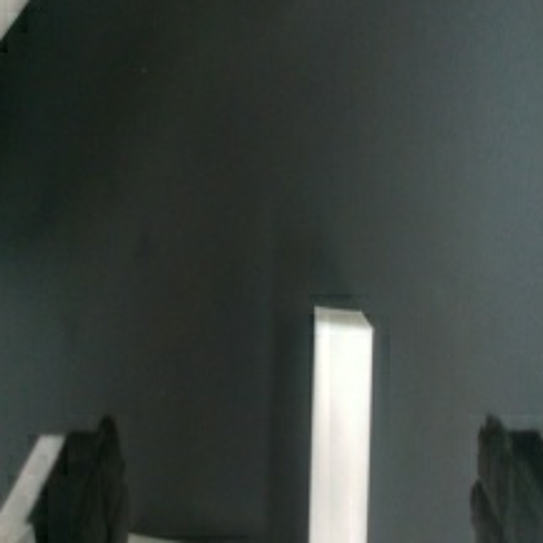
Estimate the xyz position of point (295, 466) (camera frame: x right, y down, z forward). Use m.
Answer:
(0.011, 0.050, 0.181)

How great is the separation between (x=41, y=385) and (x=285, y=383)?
11.7cm

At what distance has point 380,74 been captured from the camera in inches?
6.80

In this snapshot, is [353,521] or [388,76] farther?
[388,76]

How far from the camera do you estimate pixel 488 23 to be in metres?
0.168

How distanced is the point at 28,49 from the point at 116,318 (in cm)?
8.2

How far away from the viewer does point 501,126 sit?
0.169 meters

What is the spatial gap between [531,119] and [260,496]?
150 millimetres

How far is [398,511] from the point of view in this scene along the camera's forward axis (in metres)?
0.178

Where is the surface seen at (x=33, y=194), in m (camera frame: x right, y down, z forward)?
(-0.112, -0.020, 0.188)

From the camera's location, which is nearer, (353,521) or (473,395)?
(353,521)

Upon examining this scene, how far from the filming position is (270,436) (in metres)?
0.182

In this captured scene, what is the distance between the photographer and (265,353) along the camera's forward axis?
0.181m

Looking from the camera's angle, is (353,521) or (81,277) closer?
(353,521)

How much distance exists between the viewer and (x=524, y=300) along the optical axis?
0.171 meters

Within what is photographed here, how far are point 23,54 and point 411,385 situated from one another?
0.647 feet

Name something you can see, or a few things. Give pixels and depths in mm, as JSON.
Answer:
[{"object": "narrow white strip", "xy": [345, 433], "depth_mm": 150}]

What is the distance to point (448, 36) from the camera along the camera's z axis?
170mm
